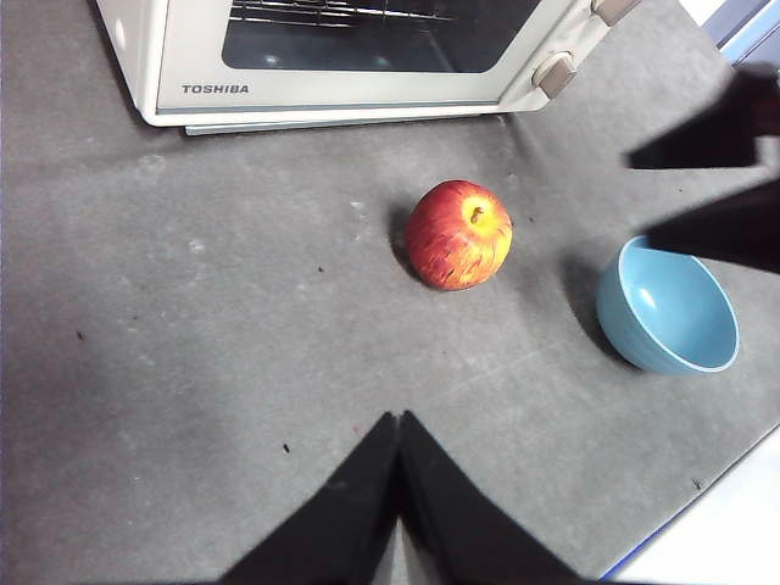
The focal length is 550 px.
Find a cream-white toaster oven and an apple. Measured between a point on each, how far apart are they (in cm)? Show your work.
Cream-white toaster oven: at (210, 66), depth ≈ 32.8 cm
Apple: at (458, 228), depth ≈ 37.0 cm
Difference in the image plane ≈ 17.6 cm
Depth difference = 37.0 - 32.8 = 4.2 cm
Distance = √(difference in the image plane² + depth difference²) = √(17.6² + 4.2²) = 18.1 cm
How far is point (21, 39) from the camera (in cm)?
36.9
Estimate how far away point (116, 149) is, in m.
0.359
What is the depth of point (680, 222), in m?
0.288
